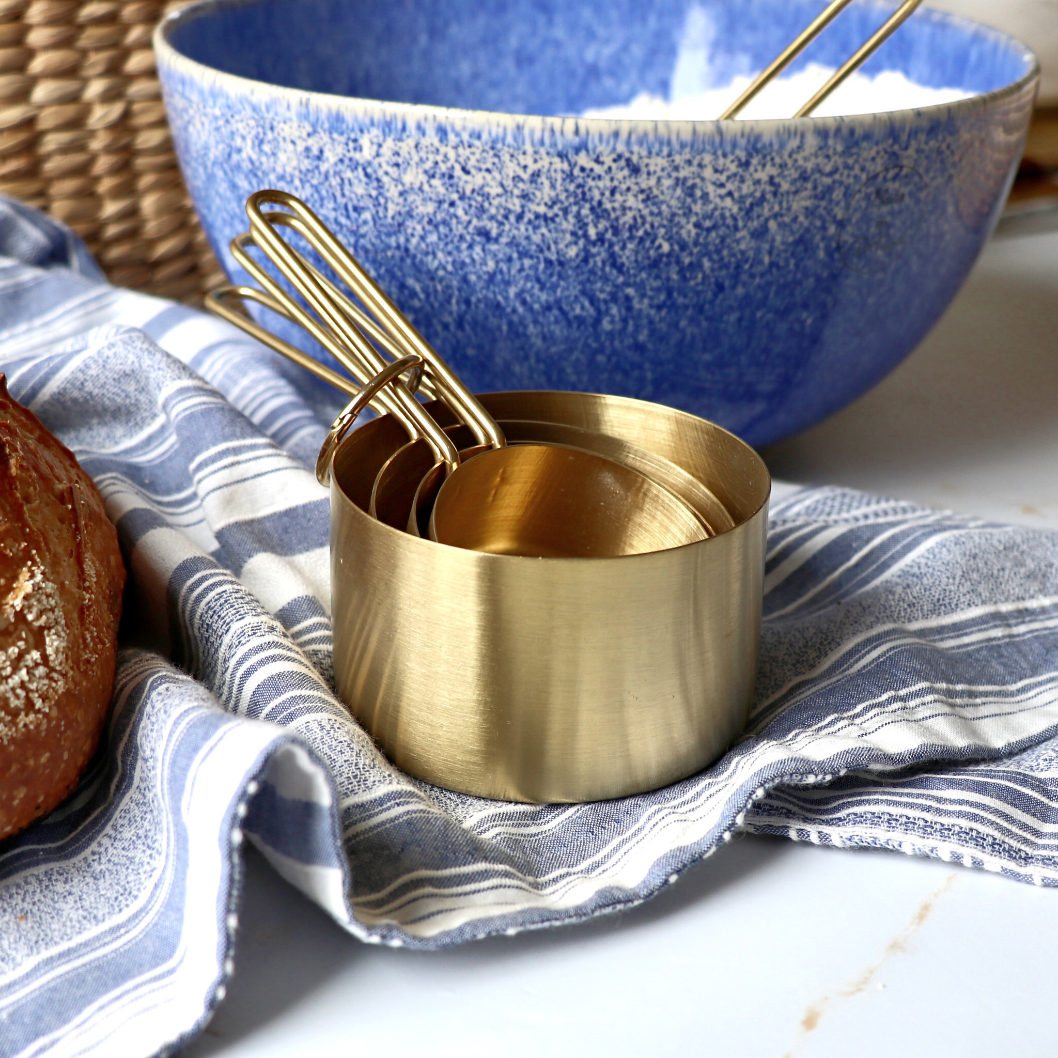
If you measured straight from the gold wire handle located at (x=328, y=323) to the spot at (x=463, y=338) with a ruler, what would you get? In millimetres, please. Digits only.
59
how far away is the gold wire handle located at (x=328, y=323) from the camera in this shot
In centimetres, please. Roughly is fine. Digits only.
38
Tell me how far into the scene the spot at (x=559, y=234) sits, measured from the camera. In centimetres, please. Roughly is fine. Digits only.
41
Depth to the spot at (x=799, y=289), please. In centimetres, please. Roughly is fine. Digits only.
42
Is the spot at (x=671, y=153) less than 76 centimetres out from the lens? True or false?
True
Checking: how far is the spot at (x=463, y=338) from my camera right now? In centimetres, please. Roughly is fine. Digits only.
44
